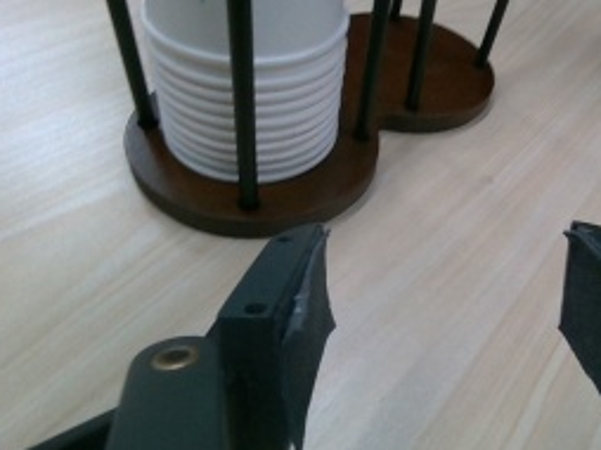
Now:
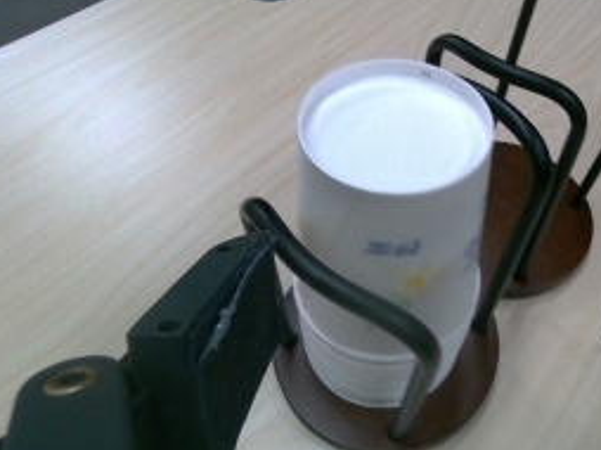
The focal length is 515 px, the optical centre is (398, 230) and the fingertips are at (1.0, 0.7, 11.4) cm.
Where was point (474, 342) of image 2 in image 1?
[350, 146]
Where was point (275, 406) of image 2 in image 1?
[120, 185]
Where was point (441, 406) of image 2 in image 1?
[302, 186]
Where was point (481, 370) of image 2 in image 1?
[353, 167]
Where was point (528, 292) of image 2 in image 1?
[419, 123]
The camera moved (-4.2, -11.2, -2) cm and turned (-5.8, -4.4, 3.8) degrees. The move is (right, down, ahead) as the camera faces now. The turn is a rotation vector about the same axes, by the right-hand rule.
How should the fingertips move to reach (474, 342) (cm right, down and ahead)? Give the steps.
Match in image 1: (350, 146)
Lens distortion: small
Without the rotation = (350, 146) rotated by (5.8, 4.4, -3.8) degrees = (382, 94)
Parallax in y = 94 - 342 = -248 px
Pixels from centre = 94 - 230 = -136 px
Depth = (focal length * move down - pixels from centre * move ahead) / parallax = (515 * (-11.2) - (-136) * (-2)) / (-248) = (-5768 - 272) / (-248) = -6040 / (-248) = 24.4 cm
Right of the camera = (x - centre x) * depth / focal length = (474 - 398) * 24.4 / 515 = 3.6 cm
Down from the camera = (y - centre y) * depth / focal length = (342 - 230) * 24.4 / 515 = 5.3 cm
From the fingertips = (right, down, depth) - fingertips = (3.6, 5.3, 24.4) - (1.0, 0.7, 11.4) = (2.6, 4.6, 13.0) cm
Between the fingers? no
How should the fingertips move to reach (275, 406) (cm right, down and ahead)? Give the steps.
Match in image 1: (120, 185)
Lens distortion: small
Without the rotation = (120, 185) rotated by (5.8, 4.4, -3.8) degrees = (162, 151)
Parallax in y = 151 - 406 = -255 px
Pixels from centre = 151 - 230 = -79 px
Depth = (focal length * move down - pixels from centre * move ahead) / parallax = (515 * (-11.2) - (-79) * (-2)) / (-255) = (-5768 - 158) / (-255) = -5926 / (-255) = 23.2 cm
Right of the camera = (x - centre x) * depth / focal length = (275 - 398) * 23.2 / 515 = -5.5 cm
Down from the camera = (y - centre y) * depth / focal length = (406 - 230) * 23.2 / 515 = 7.9 cm
From the fingertips = (right, down, depth) - fingertips = (-5.5, 7.9, 23.2) - (1.0, 0.7, 11.4) = (-6.5, 7.2, 11.8) cm
Between the fingers? no
